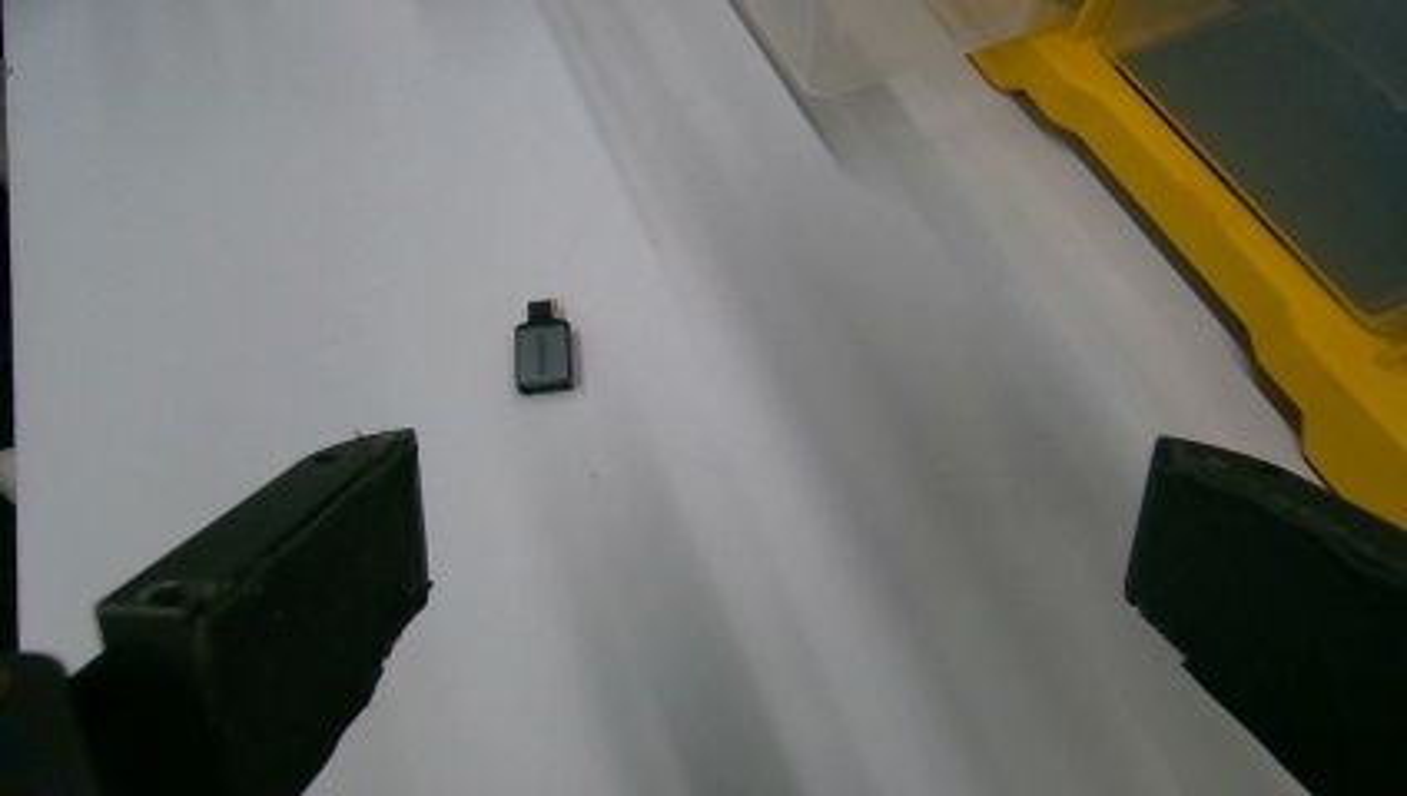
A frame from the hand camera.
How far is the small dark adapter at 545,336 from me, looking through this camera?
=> 7.5 inches
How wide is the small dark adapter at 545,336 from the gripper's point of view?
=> 0.5 inches
